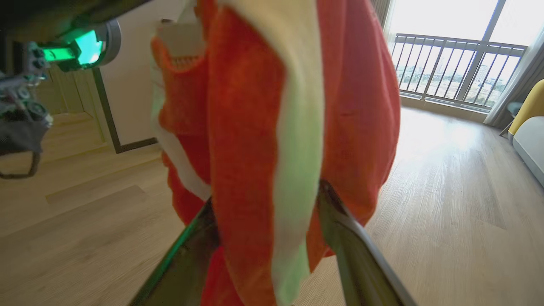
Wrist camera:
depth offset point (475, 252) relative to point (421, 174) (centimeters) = -51.0
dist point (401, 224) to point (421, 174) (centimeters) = 56.8
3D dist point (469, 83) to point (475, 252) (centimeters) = 309.9
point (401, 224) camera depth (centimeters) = 88.3
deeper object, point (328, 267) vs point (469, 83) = point (469, 83)
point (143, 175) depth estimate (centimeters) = 106.9
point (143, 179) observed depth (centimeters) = 103.6
